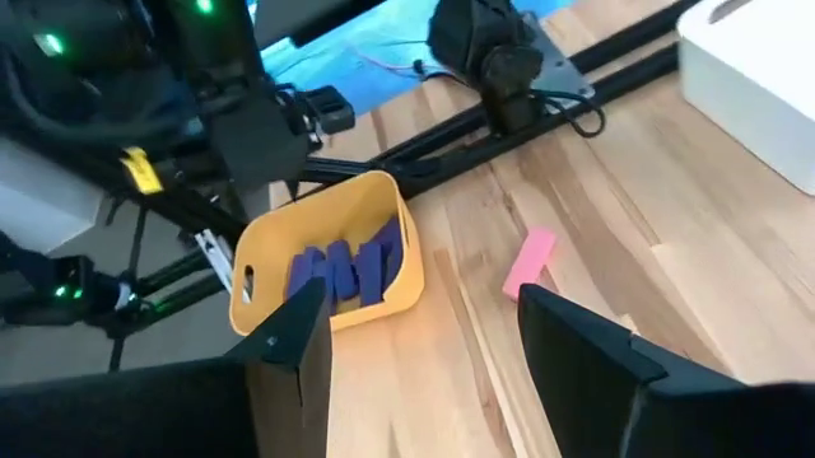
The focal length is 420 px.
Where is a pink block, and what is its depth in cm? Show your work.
Location: (539, 243)
Edge pixels: (512, 298), (545, 230)
Span in pixels = sqrt((545 - 512)^2 + (298 - 230)^2) = 76 px
Physical span: about 7.6 cm
Depth = focal length * physical span / span in pixels = 420 * 7.6 / 76 = 42.0 cm
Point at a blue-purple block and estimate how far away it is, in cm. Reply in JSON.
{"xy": [340, 260], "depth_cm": 48.3}
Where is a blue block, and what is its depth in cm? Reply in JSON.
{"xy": [369, 256], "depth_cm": 46.7}
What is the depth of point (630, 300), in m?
0.36
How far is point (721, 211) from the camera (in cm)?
36.0
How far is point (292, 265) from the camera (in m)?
0.51
